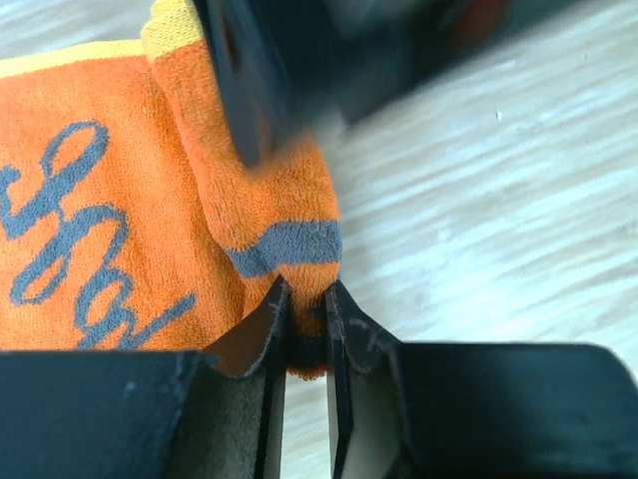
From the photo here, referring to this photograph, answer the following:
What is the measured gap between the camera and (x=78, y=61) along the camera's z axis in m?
0.152

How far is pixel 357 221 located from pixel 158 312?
0.282ft

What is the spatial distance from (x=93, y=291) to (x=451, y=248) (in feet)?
0.470

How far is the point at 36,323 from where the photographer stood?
14.5cm

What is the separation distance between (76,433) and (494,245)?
0.552ft

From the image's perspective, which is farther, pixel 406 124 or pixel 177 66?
pixel 406 124

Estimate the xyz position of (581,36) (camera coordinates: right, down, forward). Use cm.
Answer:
(11.2, -8.7, 16.7)

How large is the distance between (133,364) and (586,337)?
0.639ft

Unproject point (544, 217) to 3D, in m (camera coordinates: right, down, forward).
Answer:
(0.098, -0.009, 0.169)

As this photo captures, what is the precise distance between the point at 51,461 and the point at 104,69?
16.0cm

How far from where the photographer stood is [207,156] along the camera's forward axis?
131 millimetres

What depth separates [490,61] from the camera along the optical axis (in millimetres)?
166

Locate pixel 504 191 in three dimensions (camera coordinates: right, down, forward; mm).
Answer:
(80, -20, 168)

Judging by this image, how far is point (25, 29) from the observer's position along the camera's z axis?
16.0 cm

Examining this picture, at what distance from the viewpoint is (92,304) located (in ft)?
0.477

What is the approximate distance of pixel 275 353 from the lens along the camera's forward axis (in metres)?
0.085

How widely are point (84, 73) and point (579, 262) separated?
0.715 ft

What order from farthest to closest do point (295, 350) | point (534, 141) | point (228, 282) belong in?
point (534, 141) → point (228, 282) → point (295, 350)

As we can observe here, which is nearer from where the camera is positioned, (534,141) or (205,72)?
(205,72)

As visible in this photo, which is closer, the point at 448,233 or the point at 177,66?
the point at 177,66

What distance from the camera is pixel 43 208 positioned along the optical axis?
0.478 ft

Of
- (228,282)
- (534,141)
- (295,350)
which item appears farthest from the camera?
(534,141)

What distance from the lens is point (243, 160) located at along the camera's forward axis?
0.422 ft
